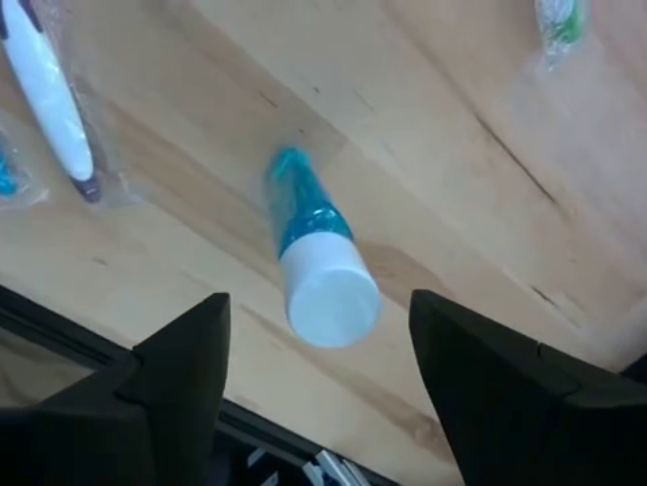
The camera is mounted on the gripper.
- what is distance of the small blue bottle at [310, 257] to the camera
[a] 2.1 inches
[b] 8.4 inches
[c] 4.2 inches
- [c]
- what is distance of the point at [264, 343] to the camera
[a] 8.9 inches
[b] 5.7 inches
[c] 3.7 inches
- [a]
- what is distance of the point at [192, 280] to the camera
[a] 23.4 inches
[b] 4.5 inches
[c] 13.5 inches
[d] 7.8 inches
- [d]
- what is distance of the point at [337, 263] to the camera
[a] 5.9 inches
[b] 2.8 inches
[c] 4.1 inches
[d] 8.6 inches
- [c]
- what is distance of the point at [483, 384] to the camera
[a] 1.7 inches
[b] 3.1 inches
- [b]
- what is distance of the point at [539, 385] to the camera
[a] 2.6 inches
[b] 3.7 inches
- [a]
